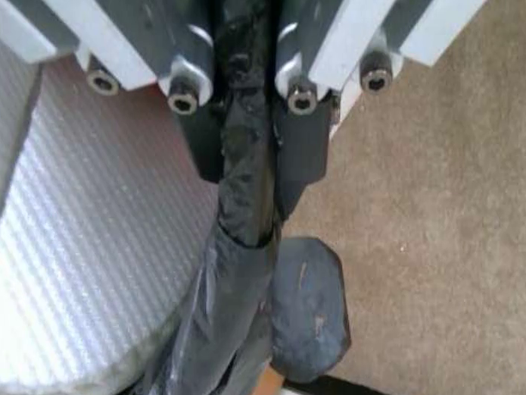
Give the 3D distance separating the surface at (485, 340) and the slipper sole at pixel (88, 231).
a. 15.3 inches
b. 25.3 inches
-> b
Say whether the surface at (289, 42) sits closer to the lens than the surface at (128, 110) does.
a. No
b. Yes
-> b
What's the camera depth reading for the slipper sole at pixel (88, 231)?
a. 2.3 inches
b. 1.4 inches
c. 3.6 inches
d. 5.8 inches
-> d
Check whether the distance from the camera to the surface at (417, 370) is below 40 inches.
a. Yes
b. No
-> a
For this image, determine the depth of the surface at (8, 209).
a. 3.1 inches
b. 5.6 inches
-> b
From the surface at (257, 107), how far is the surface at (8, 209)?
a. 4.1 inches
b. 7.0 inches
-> a
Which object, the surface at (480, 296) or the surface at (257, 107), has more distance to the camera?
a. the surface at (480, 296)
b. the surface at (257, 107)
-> a
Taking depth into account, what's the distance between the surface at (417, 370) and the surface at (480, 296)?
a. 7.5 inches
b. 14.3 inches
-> a
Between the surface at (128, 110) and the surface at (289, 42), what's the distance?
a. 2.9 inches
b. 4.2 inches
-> b
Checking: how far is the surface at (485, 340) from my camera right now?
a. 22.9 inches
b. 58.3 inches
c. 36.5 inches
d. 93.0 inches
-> a
